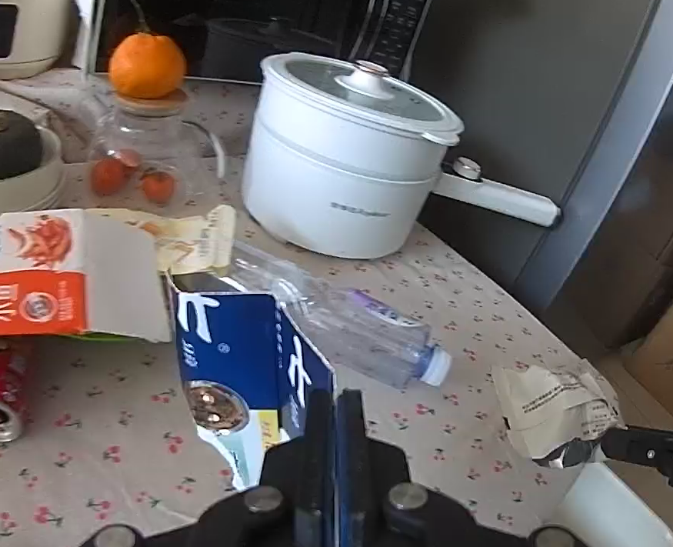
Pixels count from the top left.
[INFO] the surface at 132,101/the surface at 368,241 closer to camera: surface at 132,101
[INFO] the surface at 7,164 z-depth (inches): 14.0
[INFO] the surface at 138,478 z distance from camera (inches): 10.4
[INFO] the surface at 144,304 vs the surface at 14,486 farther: surface at 144,304
